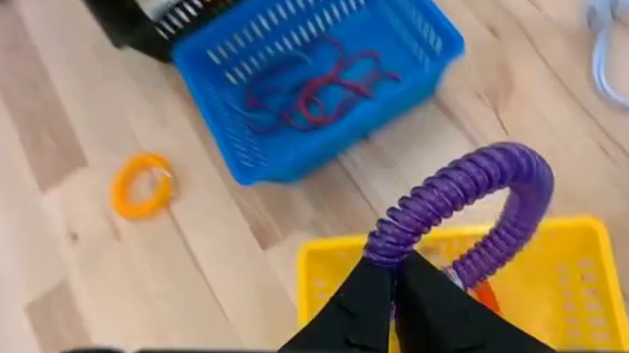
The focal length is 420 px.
1. What's the distance to the yellow bin at (581, 299) from the camera position in mm? Answer in a sentence.
That's 203 mm.
2. farther from camera: the surface at (611, 22) than the surface at (500, 331)? Return a boolean.
true
3. Any idea how far the surface at (365, 281) is from the yellow bin at (581, 299) in mm? Tell me briefly.
Just about 182 mm.
4. How much more depth does the surface at (360, 199) have than the surface at (365, 281) in mm? Tell me briefly.
199 mm behind.
5. What distance separates the surface at (62, 220) from the camera in mm? Answer in a sentence.
It's roughly 340 mm from the lens.
6. Estimate depth: the surface at (439, 304). In mm, please. Tell me briefly.
Approximately 71 mm.
